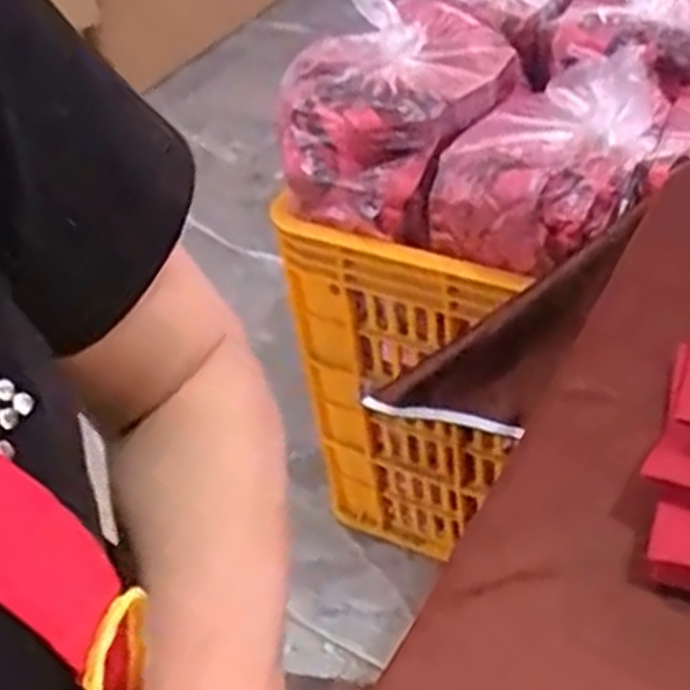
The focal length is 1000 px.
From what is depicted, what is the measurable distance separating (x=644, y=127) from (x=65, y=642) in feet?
2.19

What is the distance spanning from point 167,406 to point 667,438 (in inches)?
8.44

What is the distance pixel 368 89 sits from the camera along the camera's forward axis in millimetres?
802

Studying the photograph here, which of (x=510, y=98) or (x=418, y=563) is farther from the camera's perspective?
(x=418, y=563)

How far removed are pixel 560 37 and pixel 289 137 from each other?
0.27m

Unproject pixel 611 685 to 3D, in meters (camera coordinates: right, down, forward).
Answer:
(0.104, 0.132, 0.384)

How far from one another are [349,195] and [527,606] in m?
0.47

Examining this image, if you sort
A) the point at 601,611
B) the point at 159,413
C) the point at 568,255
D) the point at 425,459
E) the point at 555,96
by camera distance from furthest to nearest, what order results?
the point at 425,459, the point at 555,96, the point at 568,255, the point at 601,611, the point at 159,413

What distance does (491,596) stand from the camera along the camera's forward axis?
41.5 cm

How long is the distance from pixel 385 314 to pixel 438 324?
1.94 inches

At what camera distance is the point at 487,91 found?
841 millimetres

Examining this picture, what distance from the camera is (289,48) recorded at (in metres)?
2.37

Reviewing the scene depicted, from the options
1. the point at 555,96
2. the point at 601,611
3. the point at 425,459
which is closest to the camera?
the point at 601,611

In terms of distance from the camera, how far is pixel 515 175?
2.325 feet

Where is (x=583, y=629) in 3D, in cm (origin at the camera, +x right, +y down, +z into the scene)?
(9.7, 11.6, 40.2)

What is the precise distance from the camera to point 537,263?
741 millimetres

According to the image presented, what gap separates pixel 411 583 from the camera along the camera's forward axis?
1073mm

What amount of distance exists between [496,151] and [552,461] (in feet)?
1.07

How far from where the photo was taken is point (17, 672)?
20.6 cm

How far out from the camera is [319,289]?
0.88 m

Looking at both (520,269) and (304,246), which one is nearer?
(520,269)

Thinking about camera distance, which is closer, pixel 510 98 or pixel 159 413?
pixel 159 413

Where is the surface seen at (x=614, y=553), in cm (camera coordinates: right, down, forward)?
(11.7, 9.0, 42.7)
